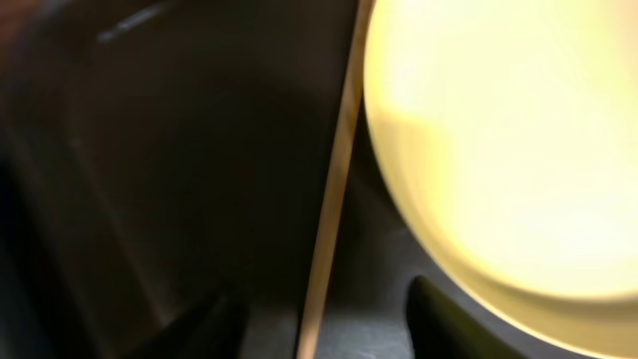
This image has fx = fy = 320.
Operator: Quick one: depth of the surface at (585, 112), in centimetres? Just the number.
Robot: 12.7
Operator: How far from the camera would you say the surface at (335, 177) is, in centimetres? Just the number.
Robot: 12.5
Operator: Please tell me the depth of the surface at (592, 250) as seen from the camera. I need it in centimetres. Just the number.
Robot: 12.3
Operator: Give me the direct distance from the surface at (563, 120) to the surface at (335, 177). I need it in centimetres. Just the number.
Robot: 9.3
